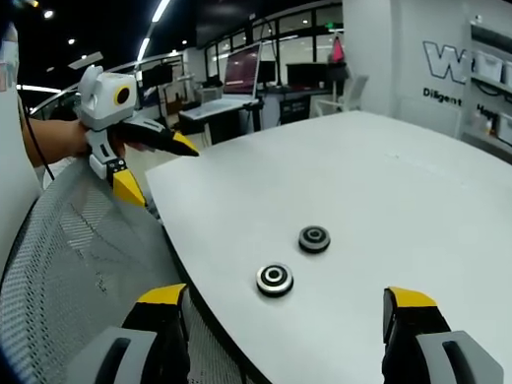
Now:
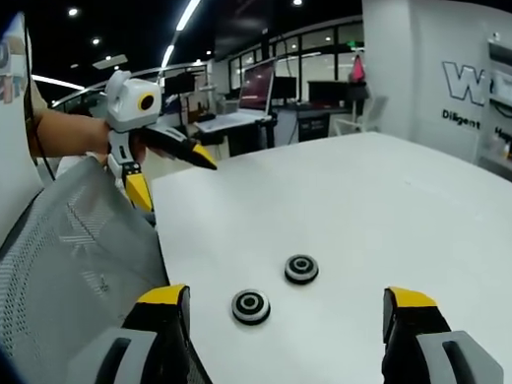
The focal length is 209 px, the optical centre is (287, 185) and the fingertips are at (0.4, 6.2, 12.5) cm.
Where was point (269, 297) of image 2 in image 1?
[290, 268]
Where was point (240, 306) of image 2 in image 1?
[265, 279]
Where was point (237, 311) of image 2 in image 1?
[263, 284]
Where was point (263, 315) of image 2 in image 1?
[287, 286]
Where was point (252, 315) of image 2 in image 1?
[277, 287]
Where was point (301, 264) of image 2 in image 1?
[314, 234]
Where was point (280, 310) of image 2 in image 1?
[298, 283]
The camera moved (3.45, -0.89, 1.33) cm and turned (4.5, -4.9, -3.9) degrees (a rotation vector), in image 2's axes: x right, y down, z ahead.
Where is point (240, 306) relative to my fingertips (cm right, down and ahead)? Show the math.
Same point in image 1: (265, 279)
Lens distortion: too large to triangulate
Depth ≈ 19.4 cm
Right of the camera ≈ -5.1 cm
Down from the camera ≈ 13.1 cm
From the fingertips = (right, down, depth) − fingertips = (-5.1, 13.1, 19.4) − (0.4, 6.2, 12.5) = (-5.5, 6.9, 6.9) cm
Between the fingers? no
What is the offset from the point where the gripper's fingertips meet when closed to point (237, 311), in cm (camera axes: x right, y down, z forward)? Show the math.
Same point in image 1: (263, 284)
Lens distortion: too large to triangulate
Depth ≈ 18.8 cm
Right of the camera ≈ -5.3 cm
Down from the camera ≈ 13.4 cm
From the fingertips = (right, down, depth) − fingertips = (-5.3, 13.4, 18.8) − (0.4, 6.2, 12.5) = (-5.7, 7.2, 6.3) cm
Between the fingers? no
